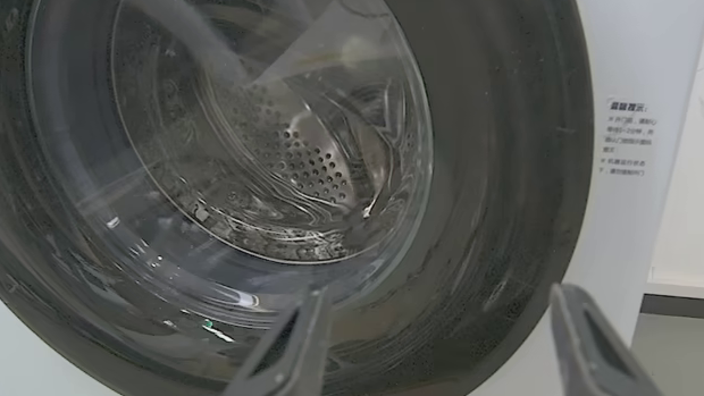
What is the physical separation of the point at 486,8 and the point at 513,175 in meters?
0.10

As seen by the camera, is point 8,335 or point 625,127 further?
point 8,335

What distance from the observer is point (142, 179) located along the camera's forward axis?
1.700 ft

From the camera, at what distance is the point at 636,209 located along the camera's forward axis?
0.36 meters

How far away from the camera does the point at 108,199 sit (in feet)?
1.67

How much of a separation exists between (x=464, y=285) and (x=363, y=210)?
0.11 metres

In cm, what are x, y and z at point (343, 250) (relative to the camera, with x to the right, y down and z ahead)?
(-0.8, 4.3, 47.0)

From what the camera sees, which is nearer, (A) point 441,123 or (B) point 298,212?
(A) point 441,123

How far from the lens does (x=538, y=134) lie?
1.060 feet

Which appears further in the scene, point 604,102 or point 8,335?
point 8,335

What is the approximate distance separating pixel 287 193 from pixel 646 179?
0.931ft

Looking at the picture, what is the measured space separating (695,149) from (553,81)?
0.77 m

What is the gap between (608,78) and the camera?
338 mm

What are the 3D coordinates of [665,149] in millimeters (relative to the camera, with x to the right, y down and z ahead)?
(200, -33, 342)

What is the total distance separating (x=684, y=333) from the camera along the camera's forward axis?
3.176ft

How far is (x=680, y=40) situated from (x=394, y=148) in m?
0.20

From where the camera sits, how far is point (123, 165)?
0.51 m

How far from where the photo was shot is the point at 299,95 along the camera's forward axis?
0.45 meters

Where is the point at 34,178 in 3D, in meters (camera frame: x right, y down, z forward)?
(-0.253, -0.014, 0.488)

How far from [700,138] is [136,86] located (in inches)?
34.01

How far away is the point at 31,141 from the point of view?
18.86 inches
